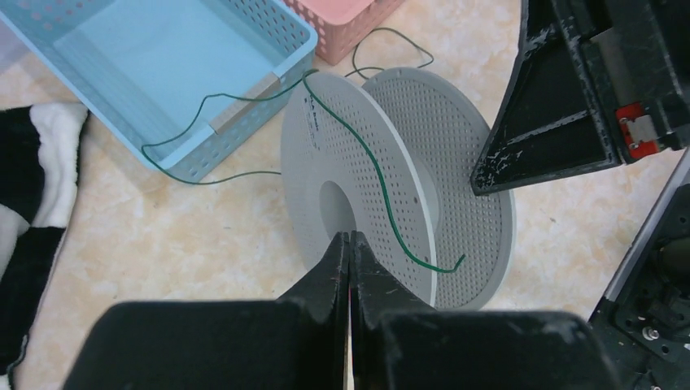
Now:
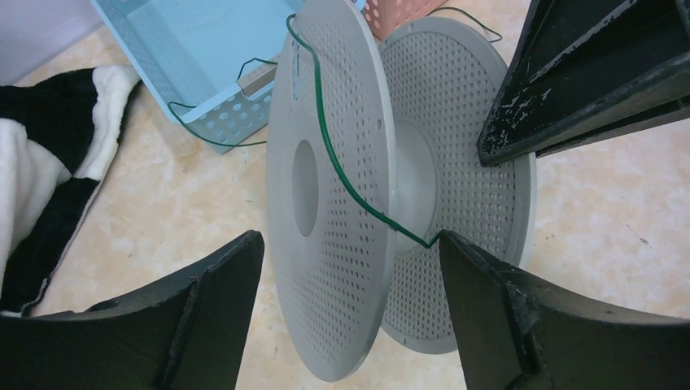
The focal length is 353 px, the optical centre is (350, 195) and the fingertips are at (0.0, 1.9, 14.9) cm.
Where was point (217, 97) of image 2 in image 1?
[192, 140]
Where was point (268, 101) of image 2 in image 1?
[236, 133]
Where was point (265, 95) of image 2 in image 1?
[235, 129]
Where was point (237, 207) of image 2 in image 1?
[216, 235]
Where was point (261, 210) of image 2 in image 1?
[242, 235]
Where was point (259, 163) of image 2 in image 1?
[231, 191]
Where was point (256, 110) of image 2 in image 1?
[224, 143]
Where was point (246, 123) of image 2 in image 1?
[214, 155]
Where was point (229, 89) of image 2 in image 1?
[202, 132]
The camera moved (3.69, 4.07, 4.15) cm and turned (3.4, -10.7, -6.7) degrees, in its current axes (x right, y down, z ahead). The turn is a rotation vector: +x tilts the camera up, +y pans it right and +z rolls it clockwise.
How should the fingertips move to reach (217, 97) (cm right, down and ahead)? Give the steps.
Same point in image 1: (192, 140)
Lens distortion: small
With the camera's turn undone = (192, 140) rotated by (-3.4, 10.7, 6.7) degrees = (272, 151)
Parallax in x = 272 - 217 = 55 px
Pixels from centre = 272 - 350 = -78 px
Depth = (focal length * move right - pixels from centre * move ahead) / parallax = (353 * 3.69 - (-78) * 4.15) / 55 = (1302.57 - (-323.7)) / 55 = 1626.27 / 55 = 29.6 cm
Right of the camera = (x - centre x) * depth / focal length = (217 - 350) * 29.6 / 353 = -11.2 cm
Down from the camera = (y - centre y) * depth / focal length = (97 - 195) * 29.6 / 353 = -8.2 cm
From the fingertips = (right, down, depth) - fingertips = (-11.2, -8.2, 29.6) - (0.0, 1.9, 14.9) = (-11.2, -10.1, 14.7) cm
Between the fingers? no
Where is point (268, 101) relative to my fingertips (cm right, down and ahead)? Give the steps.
Same point in image 1: (236, 133)
Lens distortion: small
With the camera's turn undone = (236, 133) rotated by (-3.4, 10.7, 6.7) degrees = (312, 148)
Parallax in y = 148 - 101 = 47 px
Pixels from centre = 148 - 195 = -47 px
Depth = (focal length * move down - pixels from centre * move ahead) / parallax = (353 * 4.07 - (-47) * 4.15) / 47 = (1436.71 - (-195.05)) / 47 = 1631.76 / 47 = 34.7 cm
Right of the camera = (x - centre x) * depth / focal length = (268 - 350) * 34.7 / 353 = -8.1 cm
Down from the camera = (y - centre y) * depth / focal length = (101 - 195) * 34.7 / 353 = -9.2 cm
From the fingertips = (right, down, depth) - fingertips = (-8.1, -9.2, 34.7) - (0.0, 1.9, 14.9) = (-8.1, -11.1, 19.8) cm
Between the fingers? no
